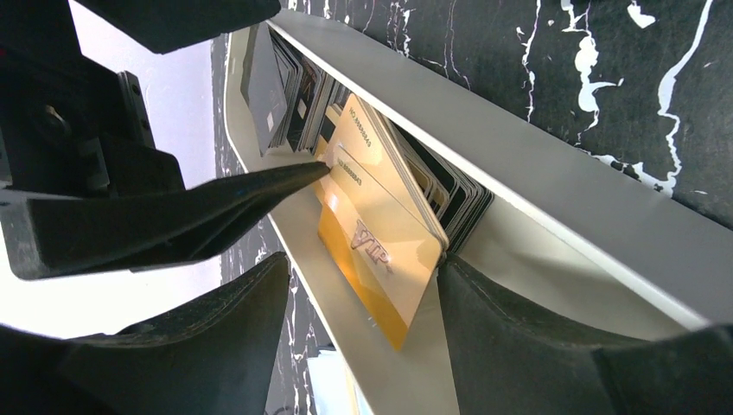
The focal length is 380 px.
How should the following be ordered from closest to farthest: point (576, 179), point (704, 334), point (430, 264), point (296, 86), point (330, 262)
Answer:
point (704, 334), point (576, 179), point (430, 264), point (330, 262), point (296, 86)

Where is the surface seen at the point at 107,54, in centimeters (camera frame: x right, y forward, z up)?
(-43.3, 61.8, 26.1)

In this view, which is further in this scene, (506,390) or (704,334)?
(506,390)

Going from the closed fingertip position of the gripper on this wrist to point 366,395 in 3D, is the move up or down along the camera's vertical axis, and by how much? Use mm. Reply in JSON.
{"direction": "down", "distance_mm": 51}

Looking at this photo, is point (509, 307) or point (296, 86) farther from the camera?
point (296, 86)

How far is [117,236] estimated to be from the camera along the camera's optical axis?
0.12 m

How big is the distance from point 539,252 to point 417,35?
145 mm

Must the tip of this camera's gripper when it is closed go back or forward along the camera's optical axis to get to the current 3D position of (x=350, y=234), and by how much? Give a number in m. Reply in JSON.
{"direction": "forward", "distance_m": 0.028}

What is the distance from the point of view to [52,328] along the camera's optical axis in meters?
0.60

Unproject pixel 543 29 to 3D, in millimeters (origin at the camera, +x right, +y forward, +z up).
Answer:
(74, 157, 77)

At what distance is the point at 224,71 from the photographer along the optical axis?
624 mm

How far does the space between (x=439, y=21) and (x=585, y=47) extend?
0.09m

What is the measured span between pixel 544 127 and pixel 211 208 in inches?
5.62

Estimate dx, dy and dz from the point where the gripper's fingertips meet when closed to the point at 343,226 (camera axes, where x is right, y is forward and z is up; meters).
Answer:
(-0.004, 0.033, 0.010)

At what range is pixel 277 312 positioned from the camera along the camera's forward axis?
0.418ft

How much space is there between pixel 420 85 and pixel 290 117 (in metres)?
0.10

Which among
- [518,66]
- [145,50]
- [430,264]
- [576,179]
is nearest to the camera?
[576,179]

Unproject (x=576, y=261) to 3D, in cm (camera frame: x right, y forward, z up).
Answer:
(8.4, 14.9, -2.0)

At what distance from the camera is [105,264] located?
131 mm

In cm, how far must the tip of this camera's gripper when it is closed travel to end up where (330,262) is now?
4.7

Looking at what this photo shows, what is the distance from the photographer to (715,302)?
63mm

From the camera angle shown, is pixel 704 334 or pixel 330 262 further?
pixel 330 262

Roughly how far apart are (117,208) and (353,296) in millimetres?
103

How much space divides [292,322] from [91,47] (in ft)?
1.86

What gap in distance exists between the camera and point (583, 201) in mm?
91

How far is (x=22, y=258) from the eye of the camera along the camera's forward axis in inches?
4.02

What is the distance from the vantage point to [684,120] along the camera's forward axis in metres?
0.12
